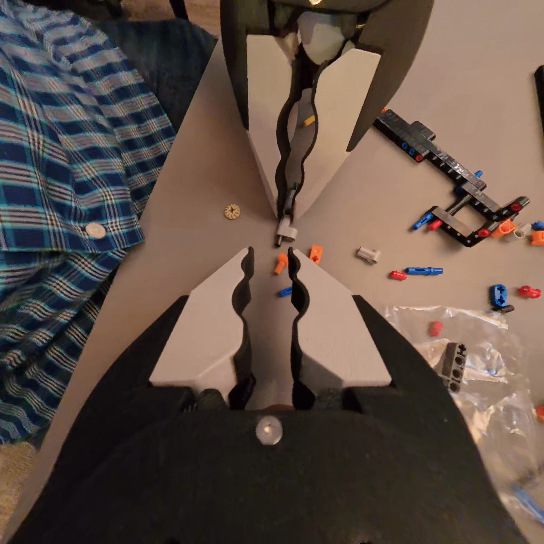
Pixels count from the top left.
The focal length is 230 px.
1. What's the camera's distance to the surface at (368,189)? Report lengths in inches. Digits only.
7.4
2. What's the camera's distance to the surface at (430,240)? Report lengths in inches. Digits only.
6.8
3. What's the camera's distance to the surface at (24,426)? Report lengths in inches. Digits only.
7.7
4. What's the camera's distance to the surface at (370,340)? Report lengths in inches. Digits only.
2.9
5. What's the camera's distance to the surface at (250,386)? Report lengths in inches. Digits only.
6.1
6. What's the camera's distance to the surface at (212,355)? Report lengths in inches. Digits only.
2.7
